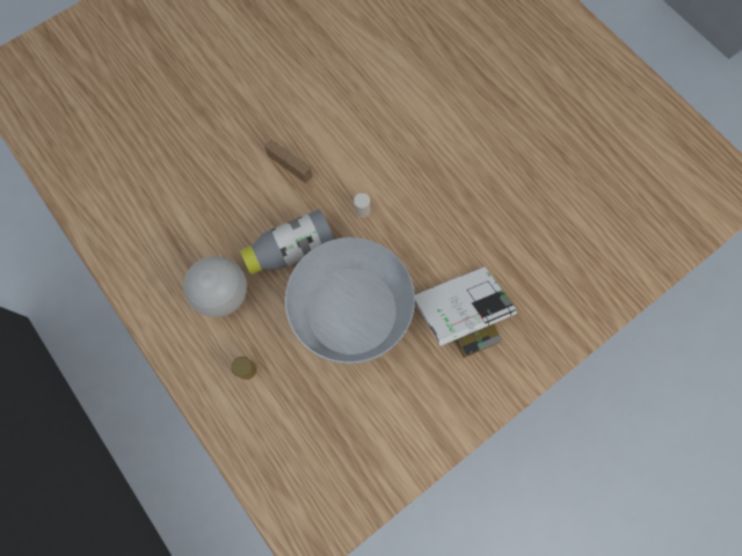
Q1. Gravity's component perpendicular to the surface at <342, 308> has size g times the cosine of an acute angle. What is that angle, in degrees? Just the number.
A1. 0

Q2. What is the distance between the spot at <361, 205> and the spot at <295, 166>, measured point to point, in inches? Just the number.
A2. 4

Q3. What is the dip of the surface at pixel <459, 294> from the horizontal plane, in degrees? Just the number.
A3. 28

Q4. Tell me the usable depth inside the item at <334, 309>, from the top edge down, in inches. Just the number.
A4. 2

